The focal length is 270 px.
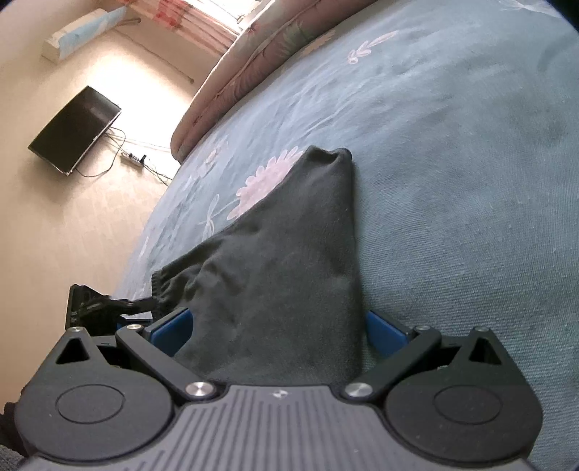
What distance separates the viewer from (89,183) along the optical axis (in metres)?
1.50

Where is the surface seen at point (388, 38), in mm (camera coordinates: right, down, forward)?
(170, -337, 309)

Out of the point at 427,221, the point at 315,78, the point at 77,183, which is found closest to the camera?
the point at 427,221

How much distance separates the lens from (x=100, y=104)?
1.49 meters

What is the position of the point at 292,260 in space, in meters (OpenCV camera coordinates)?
(0.008, 0.008, 0.202)

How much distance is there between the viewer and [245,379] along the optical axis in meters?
0.18

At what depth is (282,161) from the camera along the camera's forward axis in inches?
13.86

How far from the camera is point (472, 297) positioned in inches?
4.19

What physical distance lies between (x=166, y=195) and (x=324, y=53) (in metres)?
0.91

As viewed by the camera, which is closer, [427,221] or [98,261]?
[427,221]

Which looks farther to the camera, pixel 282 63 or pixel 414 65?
pixel 282 63

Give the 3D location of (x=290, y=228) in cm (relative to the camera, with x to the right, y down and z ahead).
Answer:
(0.7, -1.7, 22.0)

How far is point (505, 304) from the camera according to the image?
91 millimetres

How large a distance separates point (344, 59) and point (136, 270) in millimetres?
874

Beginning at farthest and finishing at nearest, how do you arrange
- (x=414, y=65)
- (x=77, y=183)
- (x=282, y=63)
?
(x=77, y=183), (x=282, y=63), (x=414, y=65)

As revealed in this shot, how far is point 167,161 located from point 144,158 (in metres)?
0.21

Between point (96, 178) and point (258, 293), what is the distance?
1.94m

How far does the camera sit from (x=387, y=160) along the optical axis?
0.20 meters

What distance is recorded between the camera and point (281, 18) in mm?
676

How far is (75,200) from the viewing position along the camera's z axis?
4.677ft

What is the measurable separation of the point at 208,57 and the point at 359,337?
289.1 centimetres

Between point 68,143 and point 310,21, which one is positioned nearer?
point 310,21

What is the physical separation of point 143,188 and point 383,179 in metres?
1.99
